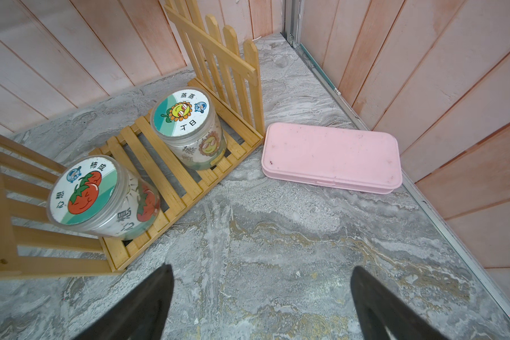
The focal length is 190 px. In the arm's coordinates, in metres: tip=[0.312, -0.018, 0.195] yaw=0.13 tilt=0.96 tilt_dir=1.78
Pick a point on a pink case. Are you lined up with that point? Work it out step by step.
Pink case: pixel (331, 157)
Going straight down, the gripper lands at: (277, 277)
Gap right in the picture ≈ 0.089 m
Gap up in the picture ≈ 0.152 m
Picture right, in the arm's axes = (cos(yaw), sin(yaw)) = (cos(0.13), sin(0.13)) = (0.992, 0.130)
Picture up, in the arm's axes = (-sin(yaw), cos(yaw)) = (-0.130, 0.992)
Move = gap right × picture right + gap up × picture up = 0.089 × (0.992, 0.130) + 0.152 × (-0.130, 0.992) = (0.069, 0.162) m
Goal = tip + move = (0.312, -0.018) + (0.069, 0.162) = (0.381, 0.144) m
Distance to move = √(0.069² + 0.162²) = 0.176 m
Lined up (within 0.02 m)? 0.176 ≥ 0.02, so no
